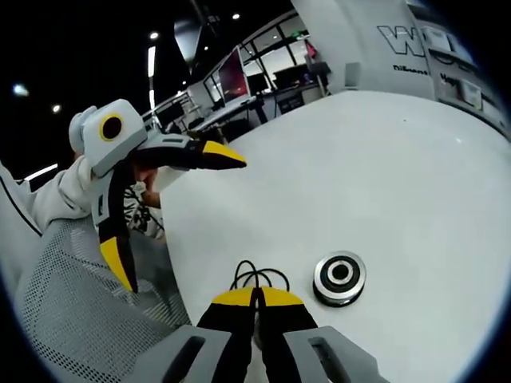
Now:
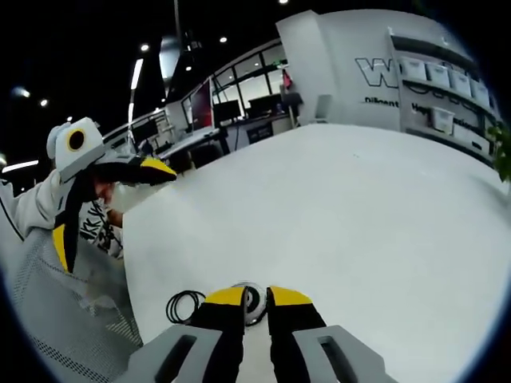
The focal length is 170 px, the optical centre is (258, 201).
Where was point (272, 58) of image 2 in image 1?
[290, 30]
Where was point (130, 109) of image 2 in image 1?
[151, 96]
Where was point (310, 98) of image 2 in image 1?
[338, 67]
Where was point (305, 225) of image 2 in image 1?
[379, 188]
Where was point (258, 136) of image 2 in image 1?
[289, 106]
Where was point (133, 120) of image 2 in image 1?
[156, 106]
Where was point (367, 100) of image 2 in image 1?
[396, 68]
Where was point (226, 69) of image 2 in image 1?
[244, 45]
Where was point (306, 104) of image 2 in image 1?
[334, 73]
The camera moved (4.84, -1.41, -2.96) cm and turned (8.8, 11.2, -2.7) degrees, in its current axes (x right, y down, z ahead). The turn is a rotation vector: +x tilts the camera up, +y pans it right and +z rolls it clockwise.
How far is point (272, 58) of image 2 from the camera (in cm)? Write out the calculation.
Match in image 1: (290, 30)
Lens distortion: too large to triangulate
Depth by eye ≈ 210.8 cm
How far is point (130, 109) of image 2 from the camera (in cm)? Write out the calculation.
Match in image 1: (151, 96)
Lens distortion: too large to triangulate
Depth by eye ≈ 253.9 cm
